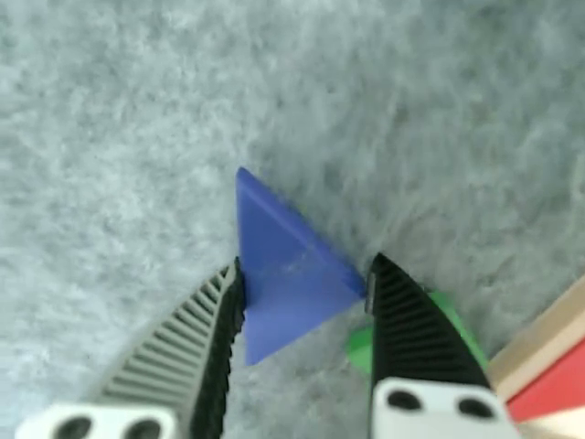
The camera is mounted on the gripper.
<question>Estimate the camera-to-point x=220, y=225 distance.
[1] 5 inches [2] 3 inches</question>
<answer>1</answer>
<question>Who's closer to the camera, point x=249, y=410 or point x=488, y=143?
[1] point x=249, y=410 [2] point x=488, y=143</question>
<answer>2</answer>
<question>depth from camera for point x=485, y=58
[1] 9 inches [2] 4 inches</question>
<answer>2</answer>
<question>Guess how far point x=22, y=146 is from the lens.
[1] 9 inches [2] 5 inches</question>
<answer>2</answer>
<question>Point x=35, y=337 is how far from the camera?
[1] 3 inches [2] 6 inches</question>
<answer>2</answer>
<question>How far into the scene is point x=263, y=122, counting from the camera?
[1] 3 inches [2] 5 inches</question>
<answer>2</answer>
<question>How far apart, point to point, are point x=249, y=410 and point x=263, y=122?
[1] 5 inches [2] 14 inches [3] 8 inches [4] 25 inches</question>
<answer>1</answer>
